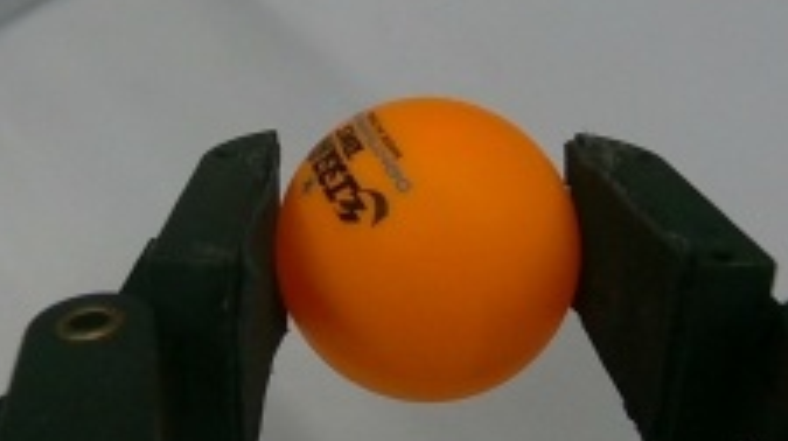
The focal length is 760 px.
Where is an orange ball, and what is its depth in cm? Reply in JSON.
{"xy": [429, 232], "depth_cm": 7.4}
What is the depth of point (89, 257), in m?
0.189
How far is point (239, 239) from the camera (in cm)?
7.4
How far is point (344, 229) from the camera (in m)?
0.076
